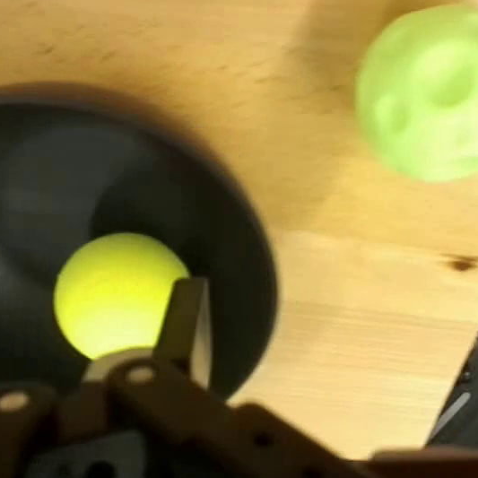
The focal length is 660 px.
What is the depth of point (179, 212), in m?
0.31
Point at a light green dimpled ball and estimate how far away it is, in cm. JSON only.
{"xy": [441, 82], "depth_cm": 24.4}
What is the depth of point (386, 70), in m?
0.25
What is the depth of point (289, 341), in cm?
36.0
